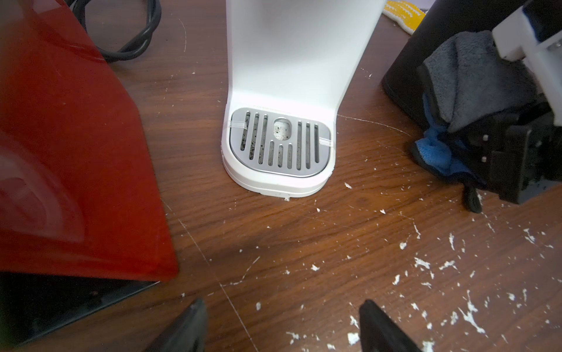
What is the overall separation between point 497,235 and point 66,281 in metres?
0.41

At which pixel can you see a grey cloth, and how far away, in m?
(474, 82), 0.189 m

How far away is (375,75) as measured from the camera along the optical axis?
0.32 m

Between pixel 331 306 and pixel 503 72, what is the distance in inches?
9.73

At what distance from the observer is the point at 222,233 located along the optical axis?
0.17 m

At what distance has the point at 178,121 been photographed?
0.21 m

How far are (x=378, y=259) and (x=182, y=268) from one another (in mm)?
174

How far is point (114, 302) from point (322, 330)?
0.505 feet

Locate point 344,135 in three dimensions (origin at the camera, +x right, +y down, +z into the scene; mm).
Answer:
(82, -58, 251)

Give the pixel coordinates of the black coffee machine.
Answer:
[432,37]

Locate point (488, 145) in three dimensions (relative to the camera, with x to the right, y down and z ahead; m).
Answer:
(0.199, -0.035, 0.188)

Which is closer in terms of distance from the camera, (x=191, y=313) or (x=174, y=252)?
(x=191, y=313)

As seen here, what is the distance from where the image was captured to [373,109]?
0.28 metres

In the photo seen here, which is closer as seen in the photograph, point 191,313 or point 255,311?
point 191,313

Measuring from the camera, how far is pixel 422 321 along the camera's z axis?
6.80 inches

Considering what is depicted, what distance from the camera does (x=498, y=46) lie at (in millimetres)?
175

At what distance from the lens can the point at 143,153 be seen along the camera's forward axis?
0.17 metres

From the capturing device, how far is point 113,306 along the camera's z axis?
137 mm

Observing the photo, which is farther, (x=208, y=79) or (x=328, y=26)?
(x=208, y=79)
